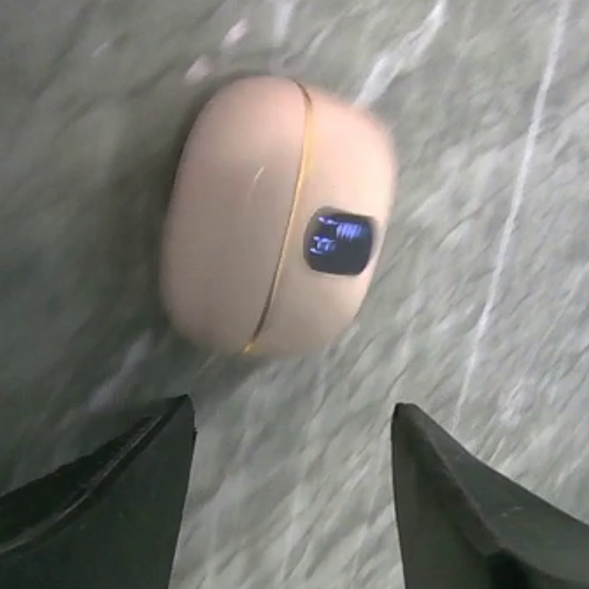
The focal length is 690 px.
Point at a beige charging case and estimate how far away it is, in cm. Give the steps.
Location: (279, 205)
Edge pixels: (243, 351), (309, 87)
Size in the image = √((309 - 243)² + (351 - 87)²) = 272 px
Actual size ≈ 5.0 cm
Distance from the camera = focal length · actual size / size in the image = 690 · 5.0 / 272 = 12.7 cm
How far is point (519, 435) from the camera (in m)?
0.28
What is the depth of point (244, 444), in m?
0.17
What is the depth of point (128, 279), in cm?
13.2
